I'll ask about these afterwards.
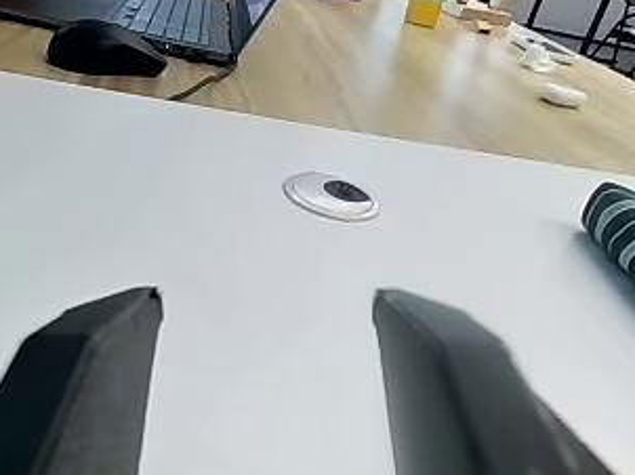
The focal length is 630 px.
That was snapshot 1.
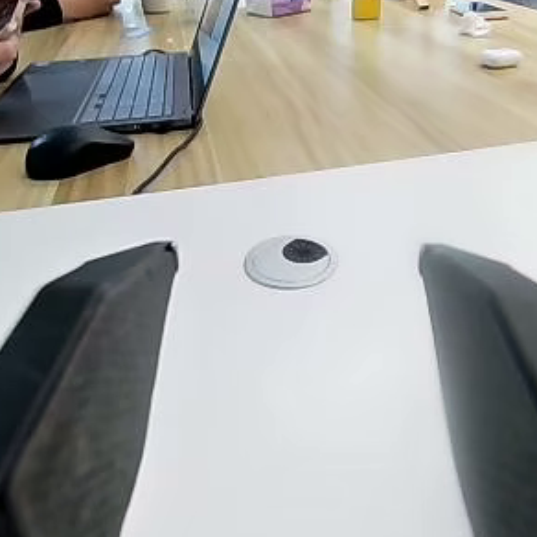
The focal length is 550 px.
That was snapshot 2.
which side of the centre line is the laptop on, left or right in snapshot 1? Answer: Left.
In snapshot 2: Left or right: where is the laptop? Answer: Left.
